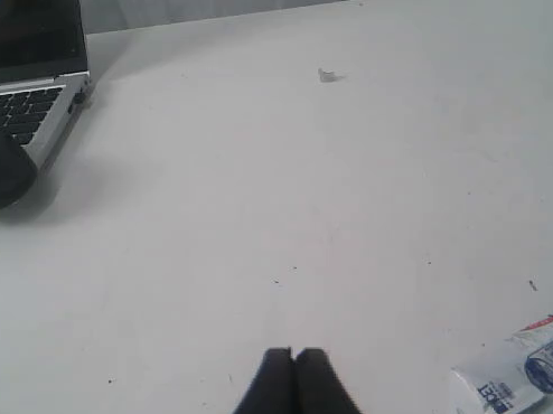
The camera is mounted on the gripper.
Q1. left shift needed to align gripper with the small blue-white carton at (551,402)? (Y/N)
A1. N

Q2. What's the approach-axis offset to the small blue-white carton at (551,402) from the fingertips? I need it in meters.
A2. 0.057 m more.

